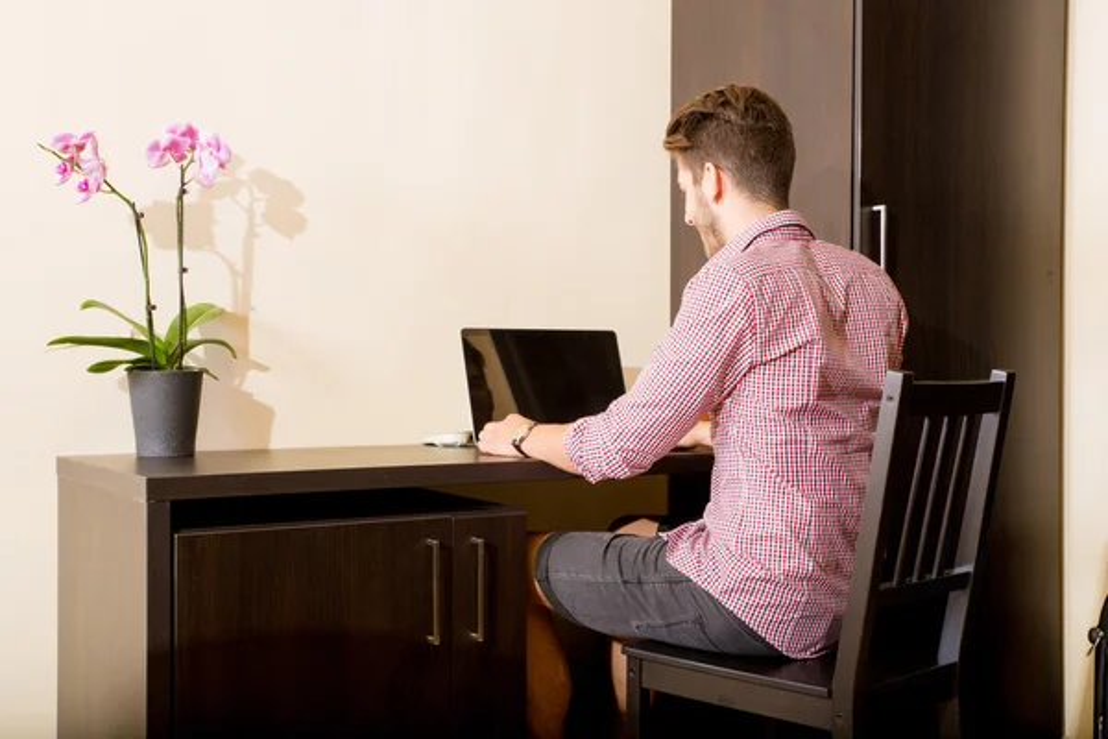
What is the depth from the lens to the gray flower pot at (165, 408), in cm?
214.1
